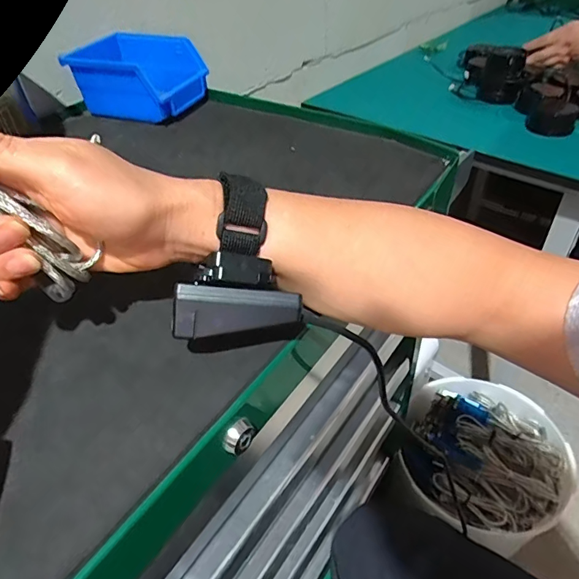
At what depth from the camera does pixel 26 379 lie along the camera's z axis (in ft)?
0.909

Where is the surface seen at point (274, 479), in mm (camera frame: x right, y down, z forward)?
(-12, 156, 377)

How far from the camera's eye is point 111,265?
10.56 inches

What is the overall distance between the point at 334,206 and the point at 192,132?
0.332 metres

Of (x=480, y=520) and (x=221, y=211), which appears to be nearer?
(x=221, y=211)

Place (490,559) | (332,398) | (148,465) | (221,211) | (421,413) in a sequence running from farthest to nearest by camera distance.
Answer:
(421,413)
(490,559)
(332,398)
(221,211)
(148,465)

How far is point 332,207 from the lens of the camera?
27.7cm

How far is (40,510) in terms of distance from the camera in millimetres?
215

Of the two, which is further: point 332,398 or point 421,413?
point 421,413

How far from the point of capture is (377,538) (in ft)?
1.746

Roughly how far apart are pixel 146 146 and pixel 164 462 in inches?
16.32

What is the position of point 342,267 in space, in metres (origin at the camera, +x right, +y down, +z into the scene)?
(0.031, -0.013, 0.267)

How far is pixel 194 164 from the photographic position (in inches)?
20.20

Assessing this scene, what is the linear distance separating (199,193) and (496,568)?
51.4 centimetres

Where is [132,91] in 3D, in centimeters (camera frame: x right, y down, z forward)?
(-18.8, -23.6, 54.7)

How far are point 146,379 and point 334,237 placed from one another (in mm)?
137

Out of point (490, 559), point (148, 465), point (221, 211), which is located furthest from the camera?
point (490, 559)

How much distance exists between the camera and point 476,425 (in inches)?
32.25

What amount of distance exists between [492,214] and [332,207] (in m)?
1.739

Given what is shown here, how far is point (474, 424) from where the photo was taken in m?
0.822

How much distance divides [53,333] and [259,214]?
0.539 ft

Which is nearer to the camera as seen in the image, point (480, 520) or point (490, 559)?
point (490, 559)

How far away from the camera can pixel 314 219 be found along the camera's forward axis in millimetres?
266
